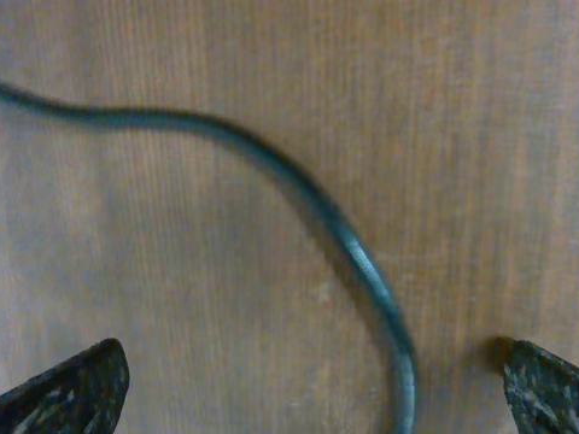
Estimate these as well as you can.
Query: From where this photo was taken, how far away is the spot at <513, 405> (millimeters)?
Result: 88 millimeters
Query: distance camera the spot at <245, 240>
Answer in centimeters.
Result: 12.5 centimeters
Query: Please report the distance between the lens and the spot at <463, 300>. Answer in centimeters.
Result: 9.9 centimeters
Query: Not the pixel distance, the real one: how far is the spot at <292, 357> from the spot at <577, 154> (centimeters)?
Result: 9.6 centimeters
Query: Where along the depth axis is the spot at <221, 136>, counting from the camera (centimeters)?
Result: 12.2 centimeters
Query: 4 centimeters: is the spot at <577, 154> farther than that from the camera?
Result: yes
